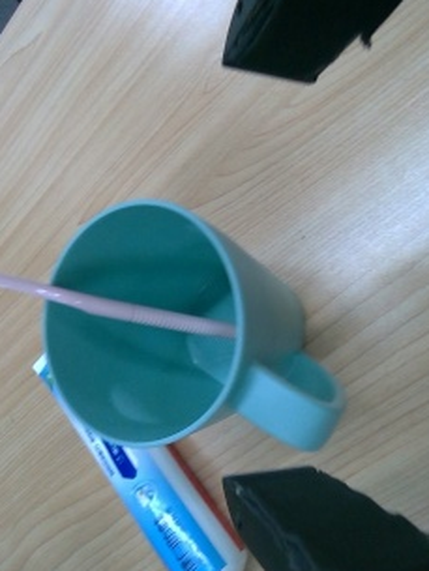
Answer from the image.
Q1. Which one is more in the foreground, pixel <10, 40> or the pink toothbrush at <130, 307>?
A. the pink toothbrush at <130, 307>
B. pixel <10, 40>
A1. A. the pink toothbrush at <130, 307>

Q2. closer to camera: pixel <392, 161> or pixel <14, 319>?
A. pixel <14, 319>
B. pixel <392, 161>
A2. B. pixel <392, 161>

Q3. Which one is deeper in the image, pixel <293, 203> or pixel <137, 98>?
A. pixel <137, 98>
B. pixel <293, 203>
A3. A. pixel <137, 98>

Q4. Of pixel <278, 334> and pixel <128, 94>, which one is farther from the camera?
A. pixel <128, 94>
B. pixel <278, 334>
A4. A. pixel <128, 94>

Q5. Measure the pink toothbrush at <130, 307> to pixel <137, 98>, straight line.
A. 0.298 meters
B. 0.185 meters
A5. B. 0.185 meters

